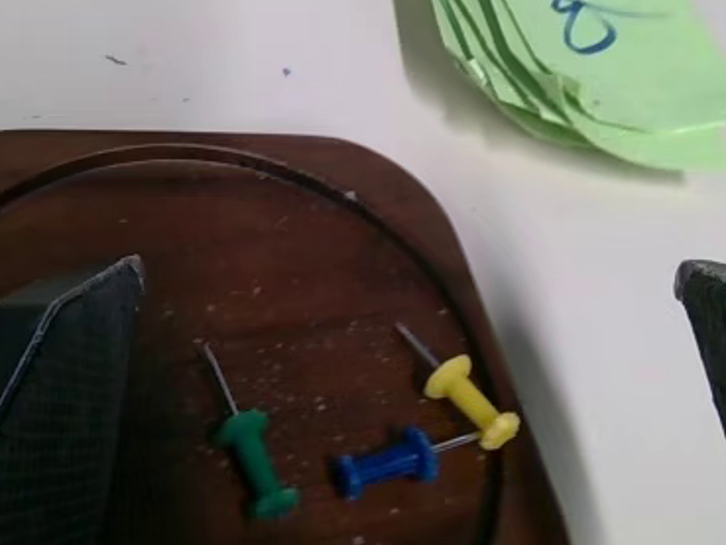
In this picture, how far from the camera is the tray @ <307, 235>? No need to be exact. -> Around 15 centimeters.
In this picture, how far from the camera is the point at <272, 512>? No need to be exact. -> Around 12 centimeters.
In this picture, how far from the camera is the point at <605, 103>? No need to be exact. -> Around 20 centimeters.
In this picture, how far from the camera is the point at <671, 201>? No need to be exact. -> Around 19 centimeters.
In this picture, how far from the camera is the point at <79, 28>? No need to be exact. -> Around 16 centimeters.
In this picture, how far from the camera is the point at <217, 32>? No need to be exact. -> Around 17 centimeters.
